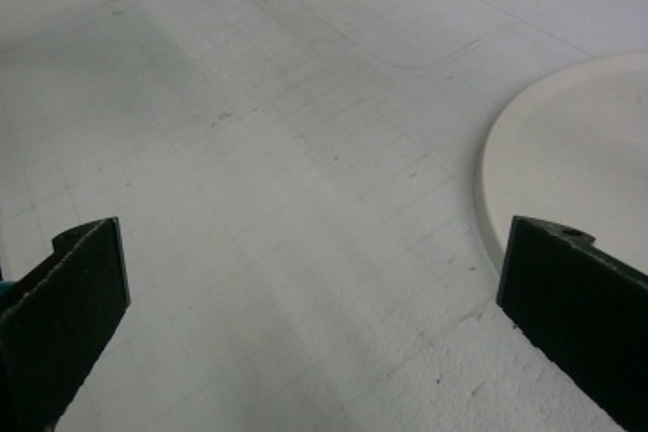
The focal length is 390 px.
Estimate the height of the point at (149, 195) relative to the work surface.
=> 0.0 centimeters
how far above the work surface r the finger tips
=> 8.3 centimeters
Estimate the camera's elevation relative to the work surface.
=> 18.3 centimeters
